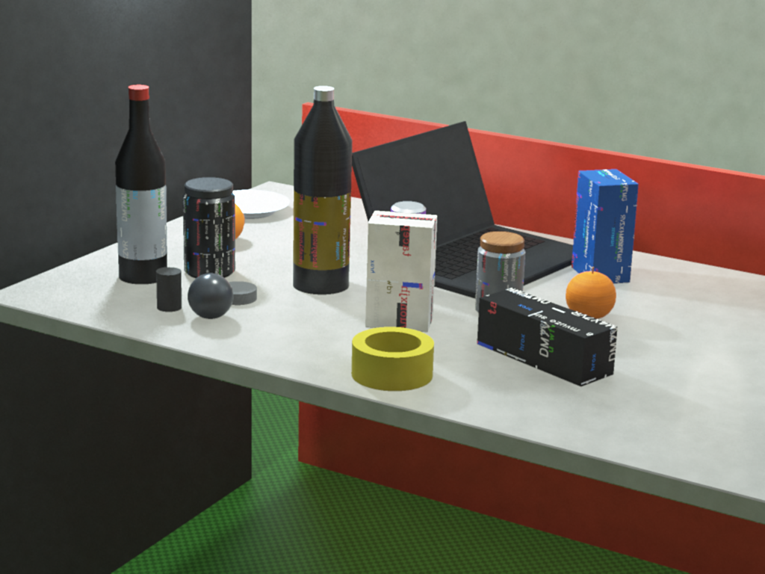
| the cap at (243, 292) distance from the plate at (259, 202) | 0.51 m |
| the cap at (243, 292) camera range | 2.35 m |
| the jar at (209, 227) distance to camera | 2.42 m |
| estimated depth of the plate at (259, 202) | 2.83 m |
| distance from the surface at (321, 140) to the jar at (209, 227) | 0.23 m |
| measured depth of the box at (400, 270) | 2.24 m |
